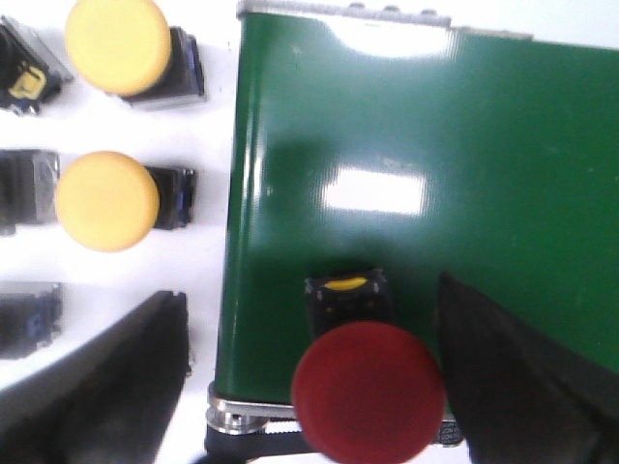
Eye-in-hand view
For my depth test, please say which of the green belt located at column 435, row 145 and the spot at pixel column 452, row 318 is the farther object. green belt located at column 435, row 145
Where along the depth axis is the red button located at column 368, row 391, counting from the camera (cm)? 11.7
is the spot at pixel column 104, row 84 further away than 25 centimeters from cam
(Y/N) N.
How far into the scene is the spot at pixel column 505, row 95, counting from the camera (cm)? 18.4
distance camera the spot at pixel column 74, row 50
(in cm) 17.6
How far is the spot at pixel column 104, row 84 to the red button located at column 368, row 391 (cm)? 14.3
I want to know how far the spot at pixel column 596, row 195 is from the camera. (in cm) 18.8
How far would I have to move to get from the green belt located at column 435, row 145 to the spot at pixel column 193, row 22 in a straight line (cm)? 14.3
